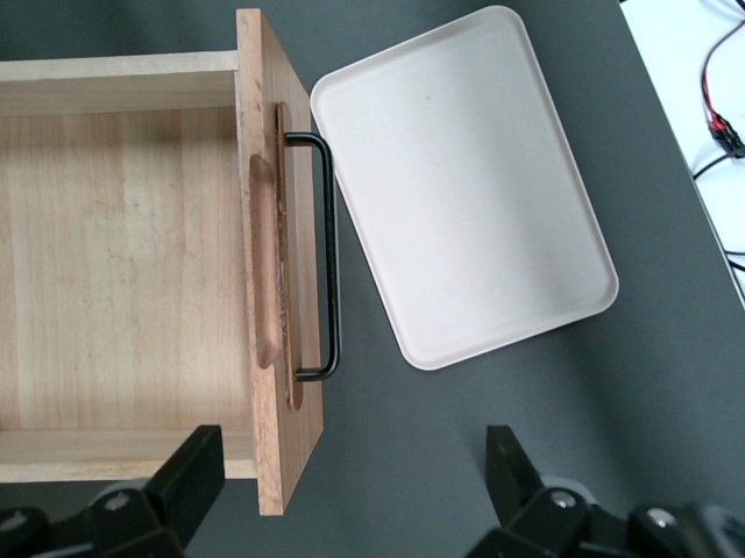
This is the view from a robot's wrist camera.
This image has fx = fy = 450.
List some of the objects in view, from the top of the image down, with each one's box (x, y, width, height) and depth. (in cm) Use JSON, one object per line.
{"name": "white rectangular tray", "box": [312, 7, 306, 363], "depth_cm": 54.2}
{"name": "wooden drawer", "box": [0, 9, 322, 506], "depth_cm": 36.9}

